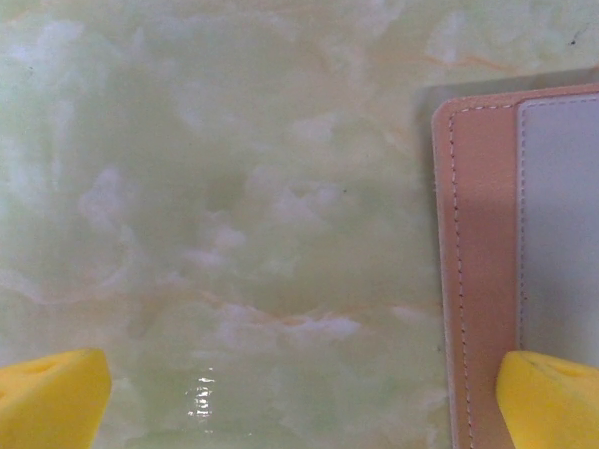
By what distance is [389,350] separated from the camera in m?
0.10

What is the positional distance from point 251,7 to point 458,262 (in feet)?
0.26

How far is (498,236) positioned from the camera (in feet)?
0.30

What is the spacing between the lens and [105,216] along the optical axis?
3.86 inches

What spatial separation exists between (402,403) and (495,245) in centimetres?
4.5

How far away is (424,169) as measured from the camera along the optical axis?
0.10 metres

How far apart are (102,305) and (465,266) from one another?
0.09 metres

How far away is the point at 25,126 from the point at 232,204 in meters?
0.06

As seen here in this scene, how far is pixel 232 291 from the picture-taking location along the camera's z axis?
0.10 meters

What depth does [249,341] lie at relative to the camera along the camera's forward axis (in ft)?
0.32

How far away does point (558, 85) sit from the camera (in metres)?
0.09

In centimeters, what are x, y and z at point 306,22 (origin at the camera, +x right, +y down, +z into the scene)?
(0.2, -4.9, 9.5)

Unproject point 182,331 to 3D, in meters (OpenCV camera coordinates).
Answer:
(-0.030, 0.027, 0.099)

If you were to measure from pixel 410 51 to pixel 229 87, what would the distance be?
0.147ft

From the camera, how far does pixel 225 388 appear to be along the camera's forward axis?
0.10 meters

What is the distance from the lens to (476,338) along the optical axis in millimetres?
95

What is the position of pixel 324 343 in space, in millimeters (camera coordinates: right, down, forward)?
(6, 30, 98)
